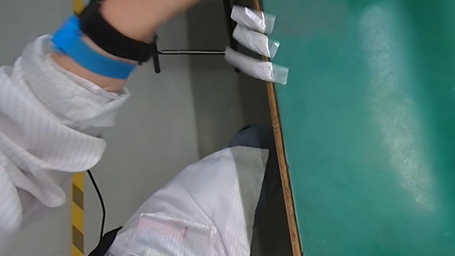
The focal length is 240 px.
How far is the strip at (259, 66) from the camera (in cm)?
27.1
